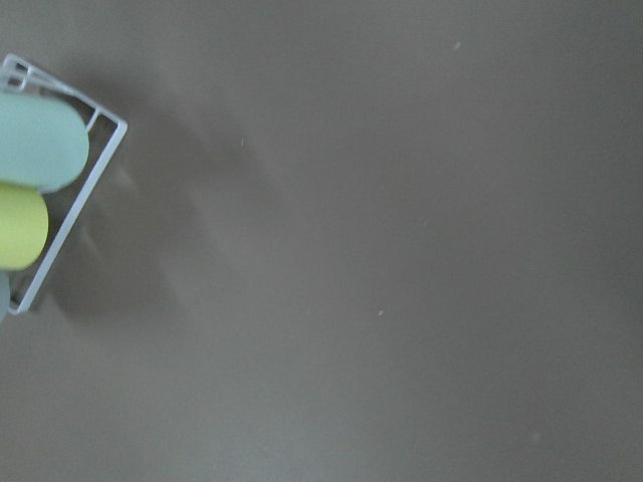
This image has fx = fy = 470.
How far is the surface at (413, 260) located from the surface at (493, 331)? roughly 99 mm
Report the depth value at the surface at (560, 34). roughly 399 mm
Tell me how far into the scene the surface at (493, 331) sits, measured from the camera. roughly 429 mm
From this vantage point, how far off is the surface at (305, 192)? roughly 433 mm
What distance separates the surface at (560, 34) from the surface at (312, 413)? roughly 408 mm
